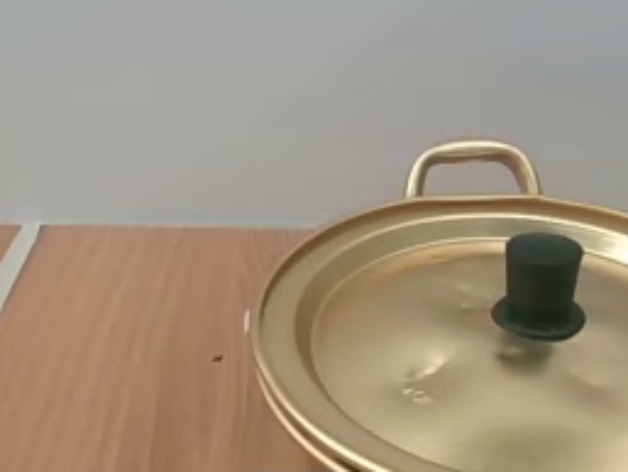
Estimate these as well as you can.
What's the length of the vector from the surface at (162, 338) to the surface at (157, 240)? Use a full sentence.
The vector from the surface at (162, 338) to the surface at (157, 240) has a length of 3.5 inches.
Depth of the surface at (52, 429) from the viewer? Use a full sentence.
The camera sees the surface at (52, 429) at a depth of 14.0 inches.
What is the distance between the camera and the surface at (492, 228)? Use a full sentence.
The estimated depth of the surface at (492, 228) from the camera is 13.5 inches.
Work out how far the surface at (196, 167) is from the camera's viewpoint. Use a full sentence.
The camera sees the surface at (196, 167) at a depth of 18.9 inches.
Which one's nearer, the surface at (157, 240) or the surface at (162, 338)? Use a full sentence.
Between the surface at (162, 338) and the surface at (157, 240), the nearer to the camera turns out to be the surface at (162, 338).
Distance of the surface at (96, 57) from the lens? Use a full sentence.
From the viewpoint of this photo, the surface at (96, 57) is 18.0 inches away.
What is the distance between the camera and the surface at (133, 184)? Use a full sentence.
In this image, the depth of the surface at (133, 184) is roughly 19.2 inches.
